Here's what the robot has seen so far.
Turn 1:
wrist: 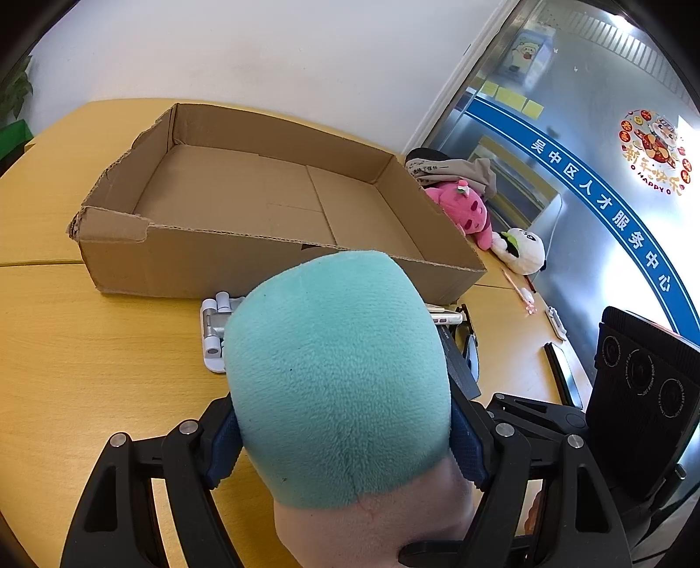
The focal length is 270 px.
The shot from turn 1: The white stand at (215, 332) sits 18cm from the camera.
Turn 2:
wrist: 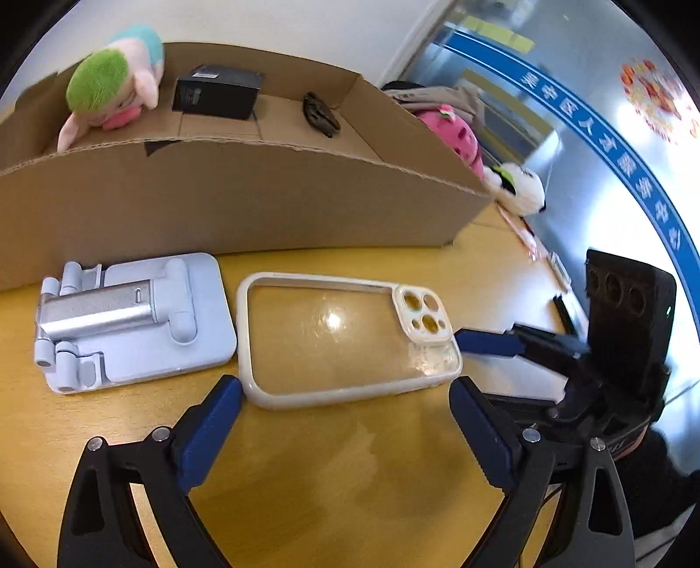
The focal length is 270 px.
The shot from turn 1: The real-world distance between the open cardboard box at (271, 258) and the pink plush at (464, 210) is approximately 54cm.
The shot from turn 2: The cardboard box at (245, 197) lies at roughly 11cm from the camera.
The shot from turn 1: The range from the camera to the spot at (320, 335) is 8cm.
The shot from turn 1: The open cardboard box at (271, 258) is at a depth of 19cm.
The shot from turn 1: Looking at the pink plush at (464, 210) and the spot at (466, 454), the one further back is the pink plush at (464, 210).
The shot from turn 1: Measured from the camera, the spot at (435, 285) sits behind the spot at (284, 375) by 23cm.
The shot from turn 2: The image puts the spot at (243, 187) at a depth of 10cm.
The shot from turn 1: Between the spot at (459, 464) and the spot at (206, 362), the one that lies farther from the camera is the spot at (206, 362).
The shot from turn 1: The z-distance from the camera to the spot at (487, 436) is 7cm.
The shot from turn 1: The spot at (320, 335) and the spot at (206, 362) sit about 14cm from each other.
